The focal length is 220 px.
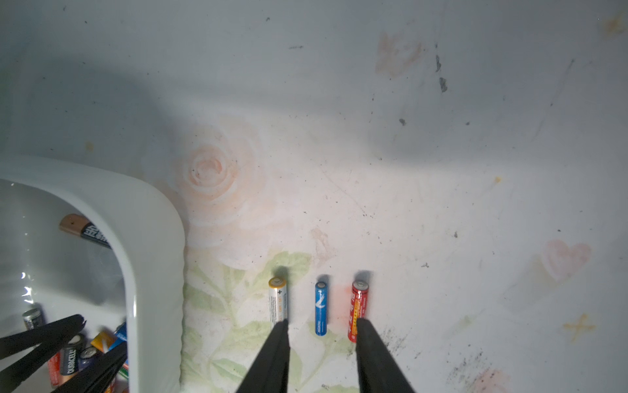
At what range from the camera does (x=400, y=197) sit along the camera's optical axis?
0.167 metres

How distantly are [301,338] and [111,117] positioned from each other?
8.80 inches

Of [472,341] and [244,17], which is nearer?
[244,17]

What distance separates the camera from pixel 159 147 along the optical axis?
16.4 cm

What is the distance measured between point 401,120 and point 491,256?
0.126m

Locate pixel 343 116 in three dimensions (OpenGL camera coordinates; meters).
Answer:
(0.020, 0.056, -0.155)

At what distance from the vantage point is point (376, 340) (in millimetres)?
78

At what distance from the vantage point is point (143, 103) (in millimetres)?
157

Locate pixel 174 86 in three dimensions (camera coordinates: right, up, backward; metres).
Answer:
(-0.099, 0.075, -0.154)

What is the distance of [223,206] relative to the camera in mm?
173

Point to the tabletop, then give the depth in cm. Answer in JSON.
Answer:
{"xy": [442, 170], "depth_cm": 16.2}

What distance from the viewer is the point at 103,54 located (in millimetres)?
150

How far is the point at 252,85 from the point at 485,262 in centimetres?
21.9

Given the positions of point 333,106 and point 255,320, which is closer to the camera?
point 333,106

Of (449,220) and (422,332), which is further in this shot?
(422,332)

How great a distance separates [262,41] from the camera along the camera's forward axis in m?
0.145

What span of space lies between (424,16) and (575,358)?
11.72 inches

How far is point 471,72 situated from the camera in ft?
0.478
